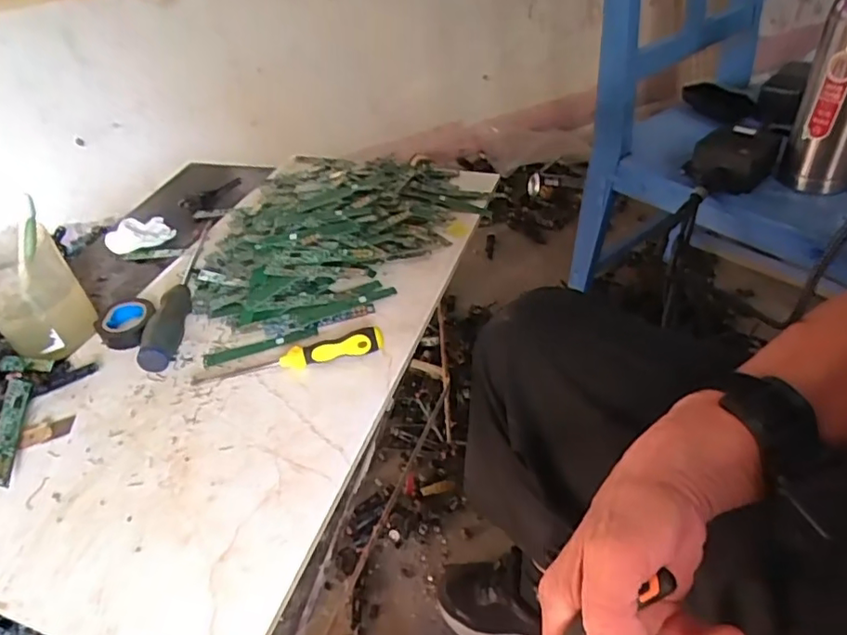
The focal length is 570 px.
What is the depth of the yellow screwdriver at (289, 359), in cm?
48.0
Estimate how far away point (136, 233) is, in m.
0.673
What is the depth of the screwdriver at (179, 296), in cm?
58.3
